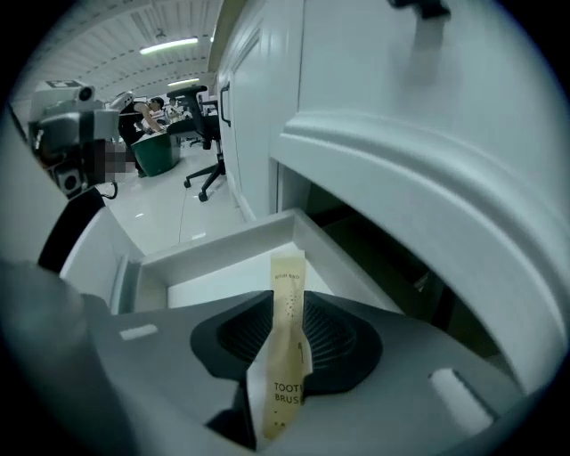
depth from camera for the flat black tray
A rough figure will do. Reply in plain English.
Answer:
I don't see the flat black tray anywhere in the frame.
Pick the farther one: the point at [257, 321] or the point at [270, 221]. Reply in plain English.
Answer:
Looks like the point at [270, 221].
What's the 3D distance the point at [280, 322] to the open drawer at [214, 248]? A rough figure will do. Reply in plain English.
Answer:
approx 0.12 m
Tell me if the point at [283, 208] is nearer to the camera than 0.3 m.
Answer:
Yes.
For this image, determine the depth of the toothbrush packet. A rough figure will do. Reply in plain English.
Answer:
The depth is 0.18 m.
